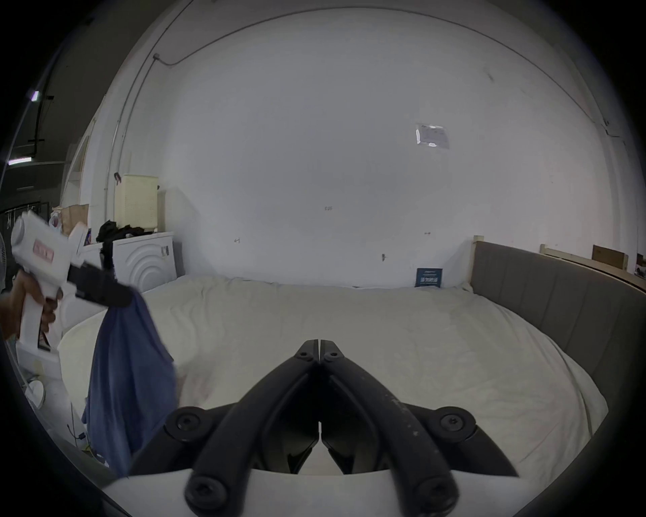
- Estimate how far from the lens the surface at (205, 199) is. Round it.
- 1.24 metres
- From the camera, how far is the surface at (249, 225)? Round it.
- 1.22 metres
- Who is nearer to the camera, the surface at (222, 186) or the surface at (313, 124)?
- the surface at (313, 124)
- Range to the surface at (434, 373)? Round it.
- 0.38 metres
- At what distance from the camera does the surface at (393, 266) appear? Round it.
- 1.11 metres
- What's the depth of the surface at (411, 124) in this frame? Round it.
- 0.93 metres
